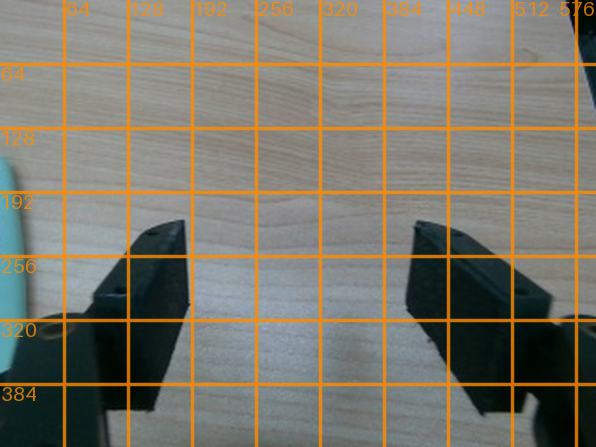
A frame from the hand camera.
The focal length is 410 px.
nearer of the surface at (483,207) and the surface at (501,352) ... surface at (501,352)
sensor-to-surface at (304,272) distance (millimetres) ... 144
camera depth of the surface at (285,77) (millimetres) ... 179
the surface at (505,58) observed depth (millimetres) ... 199
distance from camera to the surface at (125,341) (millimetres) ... 67
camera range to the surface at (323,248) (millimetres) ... 148
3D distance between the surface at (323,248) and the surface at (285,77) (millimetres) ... 81
